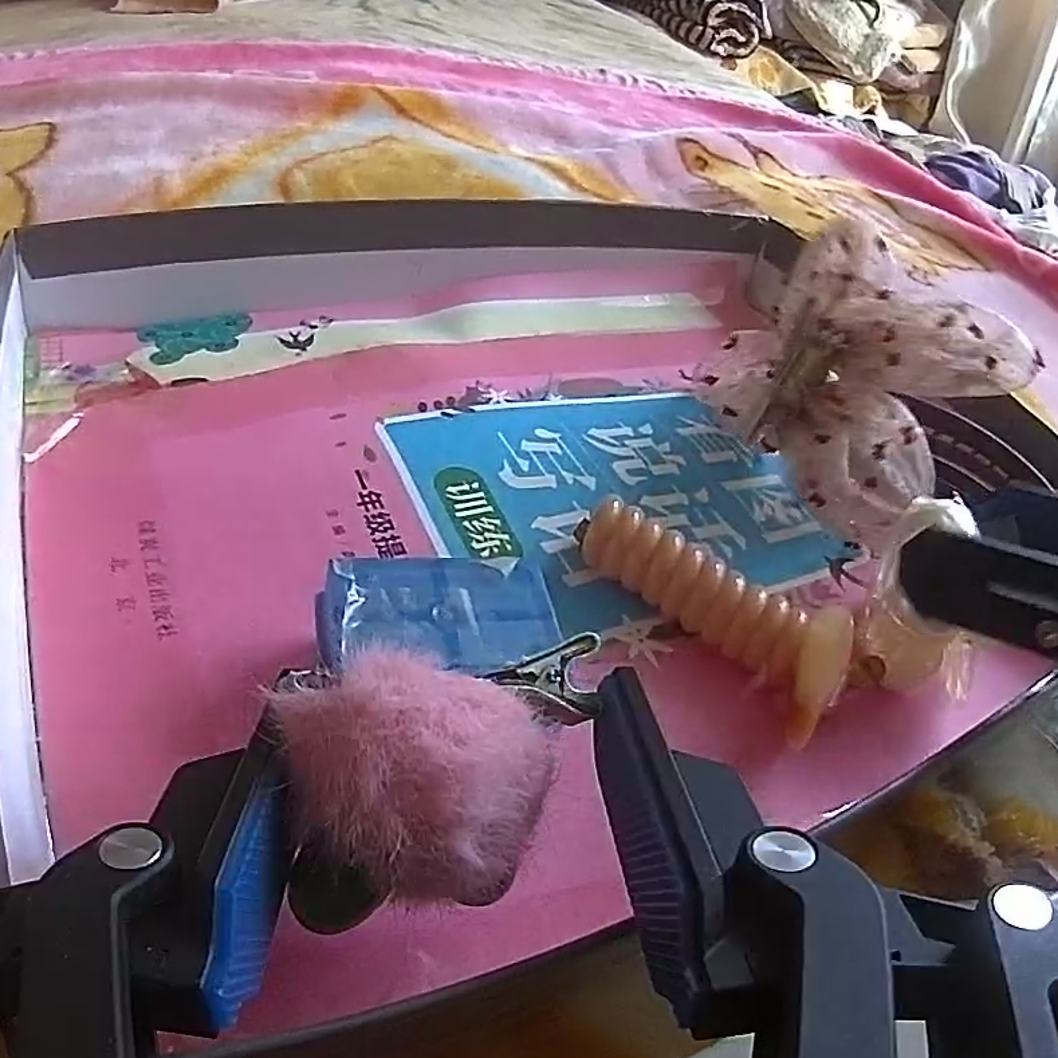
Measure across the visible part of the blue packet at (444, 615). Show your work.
Actual span: about 4.4 cm
Edges: (314, 612), (558, 619)
Span in pixels = sqrt((558 - 314)^2 + (619 - 612)^2) = 244 px
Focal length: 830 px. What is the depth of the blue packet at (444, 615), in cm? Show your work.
Depth = focal length * actual span / span in pixels = 830 * 4.4 / 244 = 15.0 cm
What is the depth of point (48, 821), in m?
0.125
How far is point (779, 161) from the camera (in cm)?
55.8
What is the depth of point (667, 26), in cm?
137.6
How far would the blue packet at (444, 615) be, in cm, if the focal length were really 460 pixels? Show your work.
Depth = focal length * actual span / span in pixels = 460 * 4.4 / 244 = 8.3 cm
